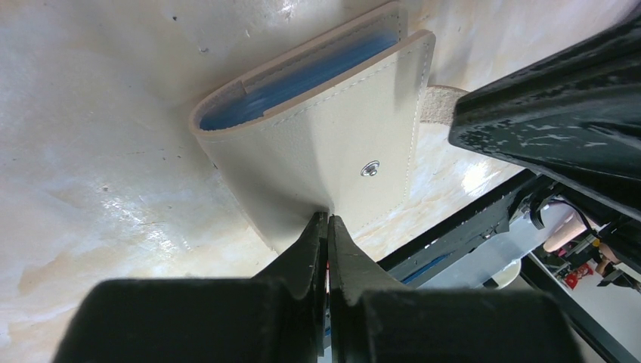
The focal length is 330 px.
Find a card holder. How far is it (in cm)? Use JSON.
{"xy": [303, 128], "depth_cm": 9.7}
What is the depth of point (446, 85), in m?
0.15
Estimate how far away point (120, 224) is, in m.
0.11
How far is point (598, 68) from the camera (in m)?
0.07
